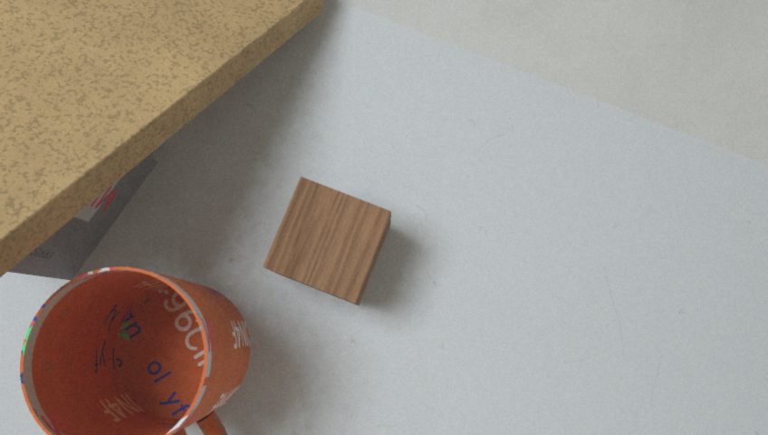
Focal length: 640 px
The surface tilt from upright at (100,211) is 0 deg.
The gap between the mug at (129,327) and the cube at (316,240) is 2.8 cm.
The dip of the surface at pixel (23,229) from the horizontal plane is 89 deg.
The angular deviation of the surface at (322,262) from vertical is 90 deg.
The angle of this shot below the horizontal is 81 deg.
